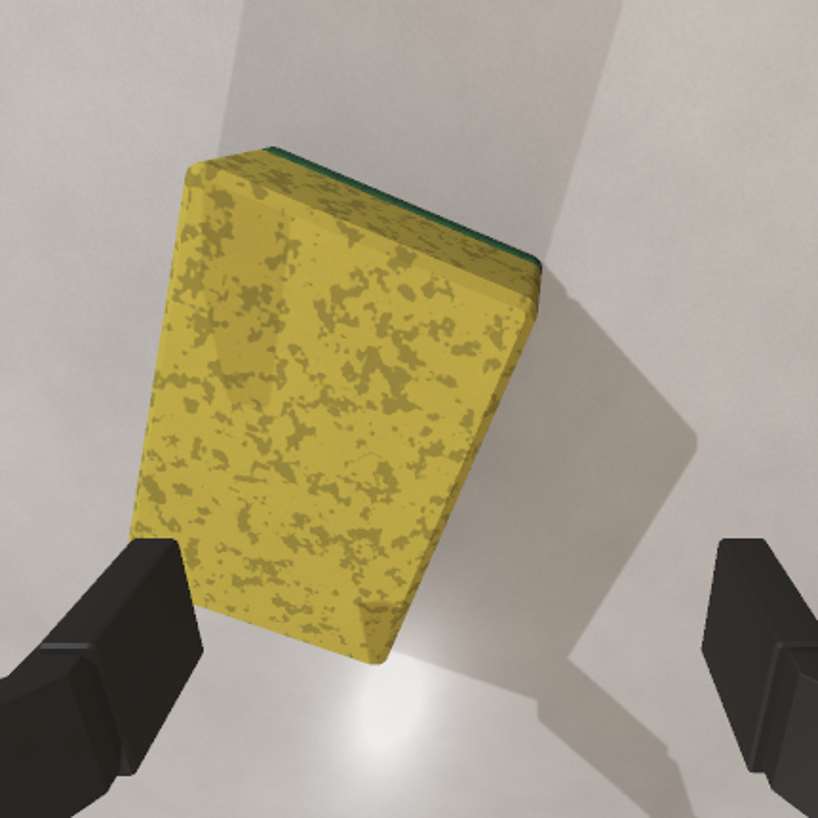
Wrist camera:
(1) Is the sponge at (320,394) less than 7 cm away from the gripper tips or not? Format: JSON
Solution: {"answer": true}
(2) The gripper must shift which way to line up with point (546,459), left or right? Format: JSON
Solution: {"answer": "right"}
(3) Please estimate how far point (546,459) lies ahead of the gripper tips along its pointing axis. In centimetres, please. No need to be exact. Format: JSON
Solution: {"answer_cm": 5}
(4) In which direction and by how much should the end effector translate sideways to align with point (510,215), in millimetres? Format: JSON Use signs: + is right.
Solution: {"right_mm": 11}
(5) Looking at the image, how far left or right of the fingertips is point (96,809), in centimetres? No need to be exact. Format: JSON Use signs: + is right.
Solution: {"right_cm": -14}
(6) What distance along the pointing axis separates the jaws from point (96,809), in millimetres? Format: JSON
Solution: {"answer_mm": 76}
